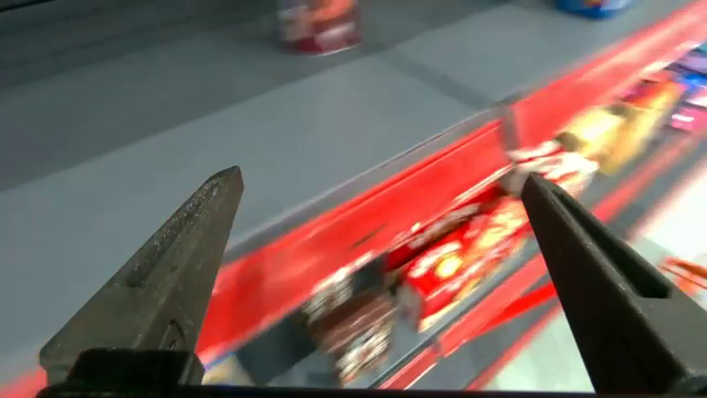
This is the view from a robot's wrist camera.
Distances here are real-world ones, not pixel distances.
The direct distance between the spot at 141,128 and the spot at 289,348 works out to 414 mm.
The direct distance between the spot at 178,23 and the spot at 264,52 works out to 109 mm.
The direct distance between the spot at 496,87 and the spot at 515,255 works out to 444 mm.
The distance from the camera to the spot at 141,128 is 275 mm.
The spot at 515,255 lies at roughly 650 mm from the camera.
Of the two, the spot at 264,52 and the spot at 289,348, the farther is the spot at 289,348.
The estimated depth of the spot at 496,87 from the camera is 284 mm.
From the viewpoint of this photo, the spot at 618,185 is 770 mm away.
